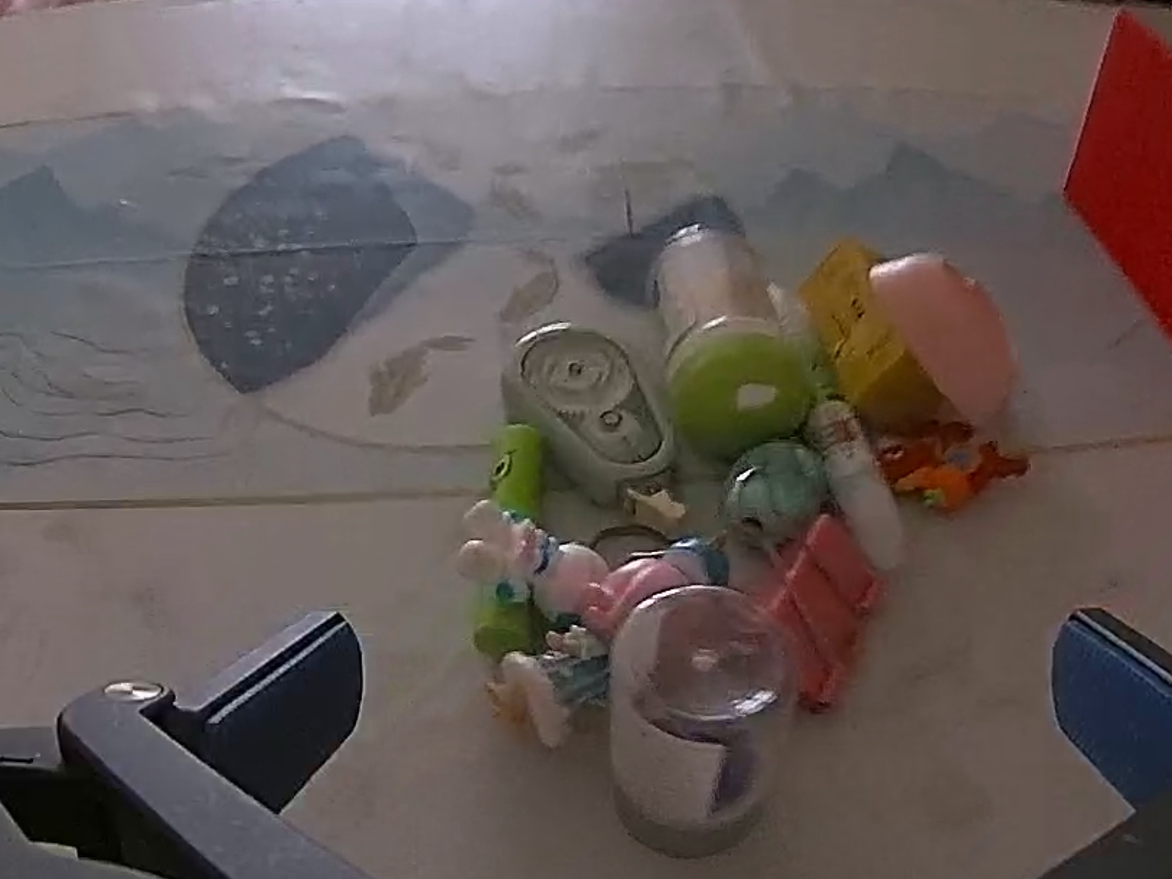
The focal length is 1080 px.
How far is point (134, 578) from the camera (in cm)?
30.0
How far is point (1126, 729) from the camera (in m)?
0.11
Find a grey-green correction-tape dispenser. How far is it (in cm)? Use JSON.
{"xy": [593, 414], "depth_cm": 35.9}
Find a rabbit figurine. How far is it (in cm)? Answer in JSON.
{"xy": [528, 572], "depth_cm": 28.8}
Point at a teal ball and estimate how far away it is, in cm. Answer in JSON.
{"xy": [776, 493], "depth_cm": 33.0}
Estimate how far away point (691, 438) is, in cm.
35.3
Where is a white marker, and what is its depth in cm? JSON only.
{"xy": [859, 479], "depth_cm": 33.7}
